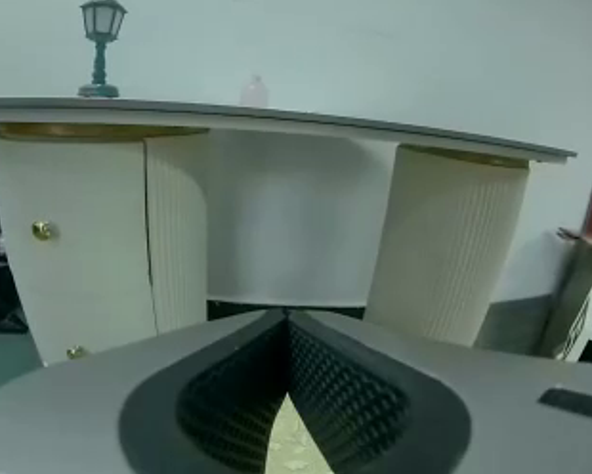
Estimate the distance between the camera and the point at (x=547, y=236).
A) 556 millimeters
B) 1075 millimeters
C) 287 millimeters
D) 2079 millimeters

B

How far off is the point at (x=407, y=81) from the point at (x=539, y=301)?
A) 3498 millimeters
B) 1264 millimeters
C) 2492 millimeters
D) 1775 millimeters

B

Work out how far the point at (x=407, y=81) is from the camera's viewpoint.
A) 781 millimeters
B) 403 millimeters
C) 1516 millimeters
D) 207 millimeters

A

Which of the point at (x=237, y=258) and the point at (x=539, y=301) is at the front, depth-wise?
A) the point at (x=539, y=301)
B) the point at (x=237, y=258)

B

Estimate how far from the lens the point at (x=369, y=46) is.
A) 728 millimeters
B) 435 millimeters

A

